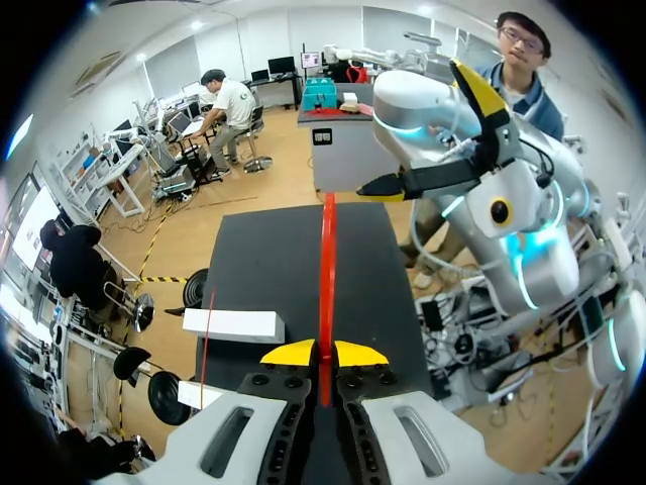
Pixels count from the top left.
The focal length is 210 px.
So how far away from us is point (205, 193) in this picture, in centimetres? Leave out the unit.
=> 219.7
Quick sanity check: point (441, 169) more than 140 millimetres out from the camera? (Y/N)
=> Y
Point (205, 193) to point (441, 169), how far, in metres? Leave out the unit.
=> 2.623
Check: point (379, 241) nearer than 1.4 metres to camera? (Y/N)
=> Y
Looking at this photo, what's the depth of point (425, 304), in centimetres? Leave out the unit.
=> 129.1
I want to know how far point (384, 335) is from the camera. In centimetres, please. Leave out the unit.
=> 56.2
